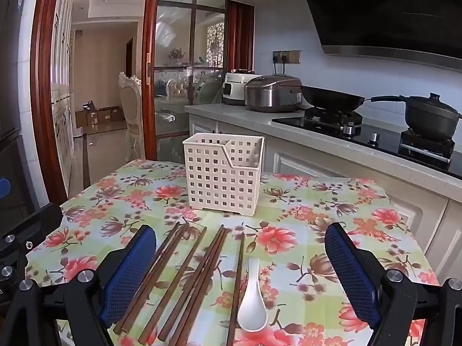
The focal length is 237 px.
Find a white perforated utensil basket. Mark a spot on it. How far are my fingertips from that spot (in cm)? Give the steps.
Where the fingertips would meet: pixel (242, 230), depth ~ 12.9 cm
White perforated utensil basket: pixel (222, 176), depth ~ 45.4 cm
Forward = object depth - fingertip depth = 45.4 - 12.9 = 32.5 cm
Right of the fingertips ~ -3.6 cm
Down from the fingertips ~ -1.6 cm
Total distance = sqrt(forward**2 + right**2 + down**2) = sqrt(32.5**2 + (-3.6)**2 + (-1.6)**2) = 32.7 cm
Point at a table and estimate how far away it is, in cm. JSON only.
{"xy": [315, 294], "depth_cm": 28.4}
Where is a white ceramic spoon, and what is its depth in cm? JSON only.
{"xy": [252, 306], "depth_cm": 25.8}
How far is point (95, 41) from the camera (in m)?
4.330
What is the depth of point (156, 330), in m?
0.222
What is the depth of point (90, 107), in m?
4.862
